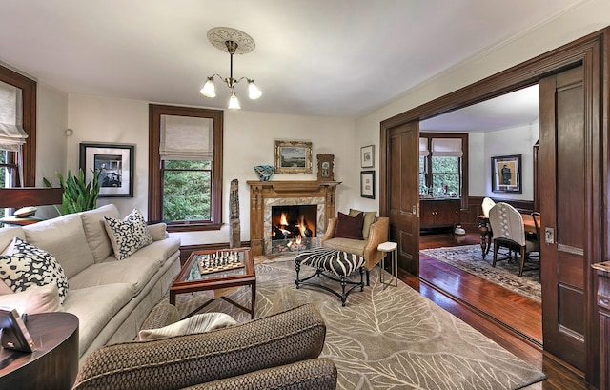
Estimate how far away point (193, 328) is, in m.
0.95
